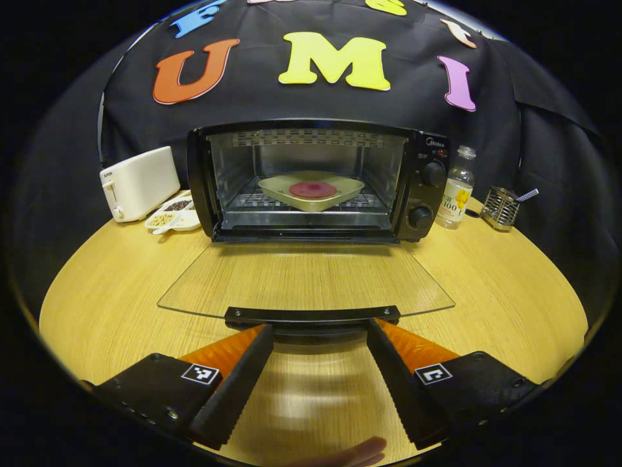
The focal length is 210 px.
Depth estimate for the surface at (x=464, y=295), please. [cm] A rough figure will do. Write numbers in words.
Twenty centimetres.
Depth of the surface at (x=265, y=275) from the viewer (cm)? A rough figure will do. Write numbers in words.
Twenty-five centimetres.
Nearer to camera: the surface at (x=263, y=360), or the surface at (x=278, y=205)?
The surface at (x=263, y=360).
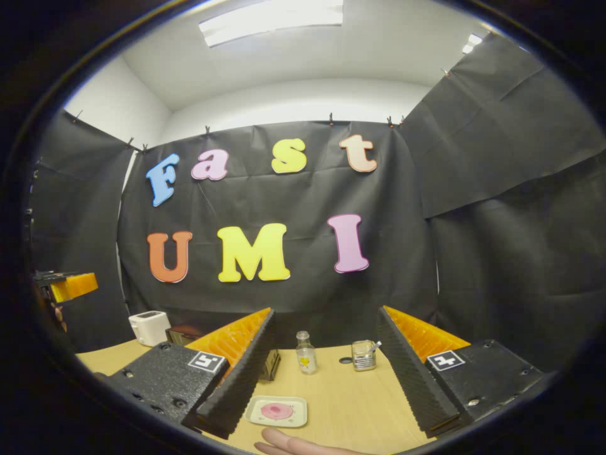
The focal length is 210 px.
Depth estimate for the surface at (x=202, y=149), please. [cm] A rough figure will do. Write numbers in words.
One hundred seven centimetres.
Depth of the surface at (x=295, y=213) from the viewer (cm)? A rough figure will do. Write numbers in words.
One hundred two centimetres.
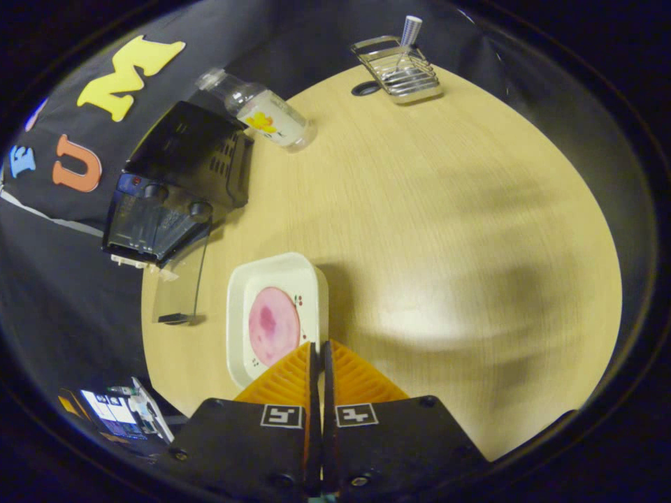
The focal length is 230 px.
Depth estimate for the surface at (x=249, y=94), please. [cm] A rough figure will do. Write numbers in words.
Nineteen centimetres.
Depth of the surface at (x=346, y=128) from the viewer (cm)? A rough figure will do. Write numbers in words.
Twenty-seven centimetres.
